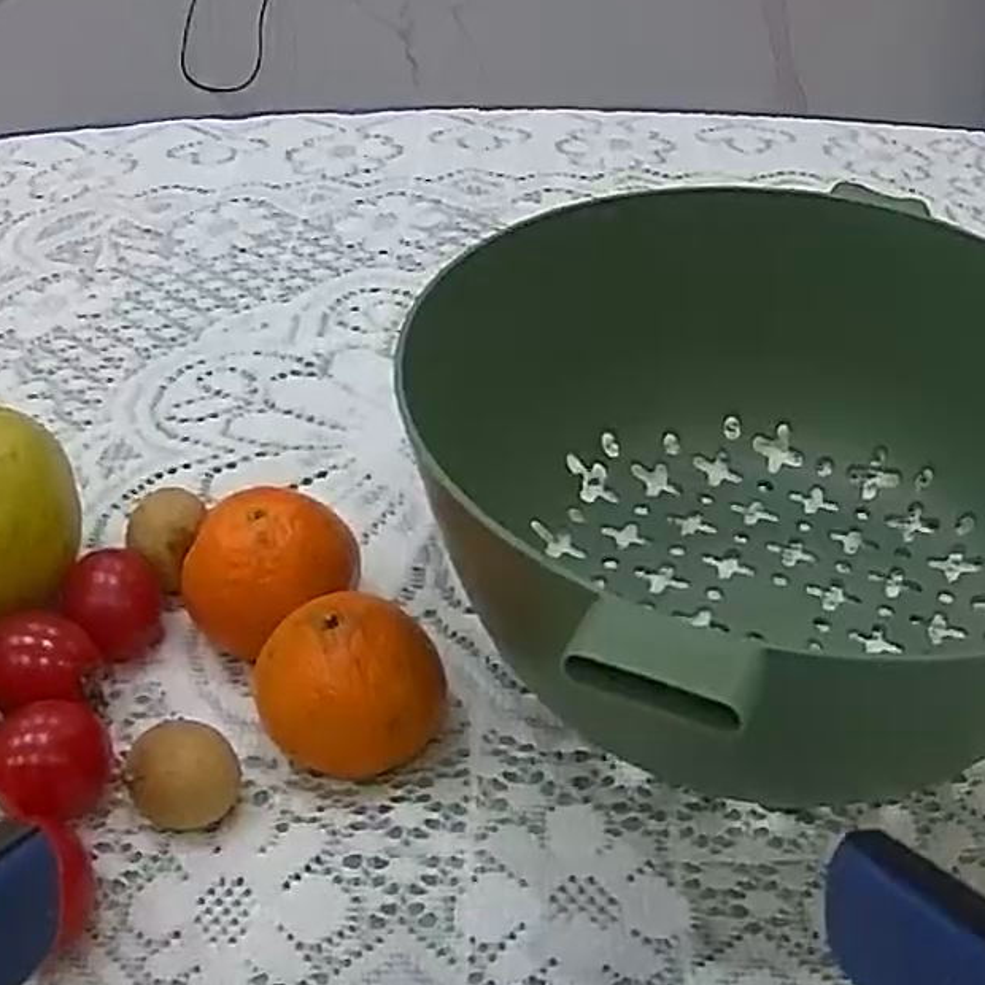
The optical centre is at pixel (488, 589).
(1) What are the camera-frame x, y, z coordinates of the green colander, in centimetres? The axes are x right, y down, z forward.
Solution: (10.7, -2.2, 35.7)
